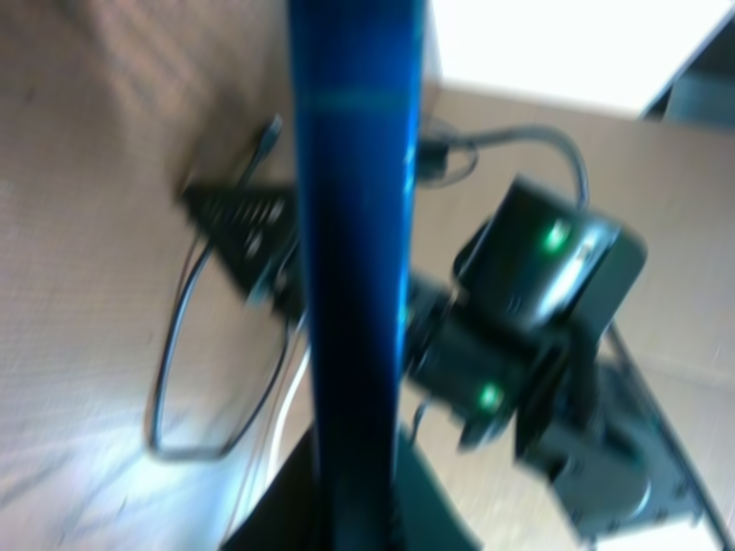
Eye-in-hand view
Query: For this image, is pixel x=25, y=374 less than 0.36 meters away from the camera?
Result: yes
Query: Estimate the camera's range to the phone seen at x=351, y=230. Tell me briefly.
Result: I'd estimate 0.050 meters.
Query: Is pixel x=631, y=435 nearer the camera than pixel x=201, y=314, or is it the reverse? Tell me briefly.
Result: Going with pixel x=631, y=435.
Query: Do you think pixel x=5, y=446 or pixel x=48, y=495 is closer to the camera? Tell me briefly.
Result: I'd say pixel x=5, y=446.
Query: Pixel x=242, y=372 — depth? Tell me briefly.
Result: Pixel x=242, y=372 sits about 0.443 meters away.
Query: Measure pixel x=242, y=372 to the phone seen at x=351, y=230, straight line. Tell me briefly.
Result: They're about 0.417 meters apart.
